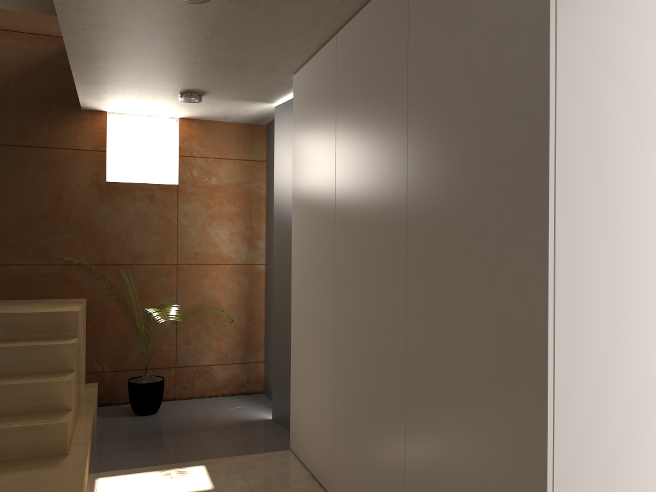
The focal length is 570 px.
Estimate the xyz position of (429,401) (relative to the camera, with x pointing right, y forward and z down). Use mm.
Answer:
(375, 2095, 575)

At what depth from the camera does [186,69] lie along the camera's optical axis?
12.2 ft

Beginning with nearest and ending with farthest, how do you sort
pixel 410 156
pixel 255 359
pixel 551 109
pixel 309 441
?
pixel 551 109 → pixel 410 156 → pixel 309 441 → pixel 255 359

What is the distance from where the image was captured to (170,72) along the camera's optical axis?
3.76 m

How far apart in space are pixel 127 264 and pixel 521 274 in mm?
4019

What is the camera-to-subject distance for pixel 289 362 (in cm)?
427

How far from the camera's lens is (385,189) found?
246cm

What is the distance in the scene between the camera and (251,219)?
531 centimetres

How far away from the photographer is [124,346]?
16.1 feet

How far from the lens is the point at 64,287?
4.76 meters

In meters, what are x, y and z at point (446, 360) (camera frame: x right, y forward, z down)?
(0.42, 1.99, 0.40)

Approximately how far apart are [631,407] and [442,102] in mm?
1154

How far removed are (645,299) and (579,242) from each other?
29cm

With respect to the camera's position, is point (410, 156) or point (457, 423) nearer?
point (457, 423)

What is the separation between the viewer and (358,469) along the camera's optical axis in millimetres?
2704

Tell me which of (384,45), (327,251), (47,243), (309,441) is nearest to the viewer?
(384,45)

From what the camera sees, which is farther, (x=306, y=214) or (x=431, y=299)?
(x=306, y=214)

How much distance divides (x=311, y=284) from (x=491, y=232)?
1764mm

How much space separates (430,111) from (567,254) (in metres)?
0.81

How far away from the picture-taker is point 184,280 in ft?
16.7

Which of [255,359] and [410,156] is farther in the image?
[255,359]

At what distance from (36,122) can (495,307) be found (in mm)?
4315

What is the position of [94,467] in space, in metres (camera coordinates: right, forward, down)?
(-1.45, 3.52, 1.37)
